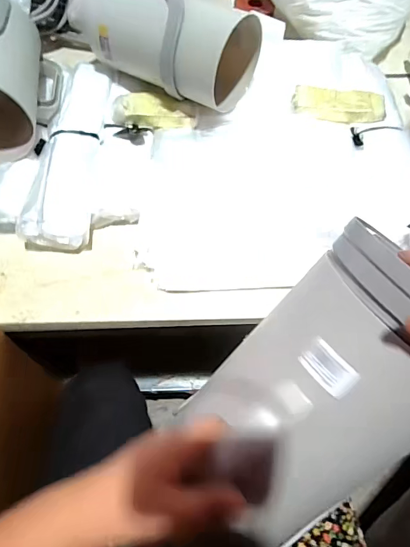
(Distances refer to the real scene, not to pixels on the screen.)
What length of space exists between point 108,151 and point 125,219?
127mm

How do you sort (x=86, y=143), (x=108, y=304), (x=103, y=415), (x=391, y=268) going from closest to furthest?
(x=391, y=268) → (x=103, y=415) → (x=108, y=304) → (x=86, y=143)

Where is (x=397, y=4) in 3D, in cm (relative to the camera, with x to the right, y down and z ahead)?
(39.2, -54.8, 77.5)

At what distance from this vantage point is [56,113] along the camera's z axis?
0.67 m

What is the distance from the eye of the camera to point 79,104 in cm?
68.7

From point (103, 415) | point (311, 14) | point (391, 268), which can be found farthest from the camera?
point (311, 14)

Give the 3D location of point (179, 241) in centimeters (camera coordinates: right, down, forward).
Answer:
(-3.9, -5.0, 59.8)

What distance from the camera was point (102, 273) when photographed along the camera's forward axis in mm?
589

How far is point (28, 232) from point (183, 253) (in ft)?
0.74

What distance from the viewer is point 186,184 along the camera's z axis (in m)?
0.64

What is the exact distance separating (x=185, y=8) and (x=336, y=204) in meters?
0.39

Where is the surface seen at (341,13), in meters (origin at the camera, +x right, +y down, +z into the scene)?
(0.278, -0.532, 0.778)

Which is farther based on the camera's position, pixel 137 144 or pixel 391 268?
pixel 137 144

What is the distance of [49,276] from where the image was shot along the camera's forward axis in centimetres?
58.9

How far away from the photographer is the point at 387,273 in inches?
10.26

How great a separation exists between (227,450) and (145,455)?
0.196 feet

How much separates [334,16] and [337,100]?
21.4cm

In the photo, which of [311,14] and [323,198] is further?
[311,14]

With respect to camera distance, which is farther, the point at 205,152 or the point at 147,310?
the point at 205,152

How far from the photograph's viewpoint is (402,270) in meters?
0.26

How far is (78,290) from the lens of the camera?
57.7 cm

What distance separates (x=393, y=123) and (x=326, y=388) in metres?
0.63

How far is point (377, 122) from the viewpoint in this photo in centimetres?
71.5
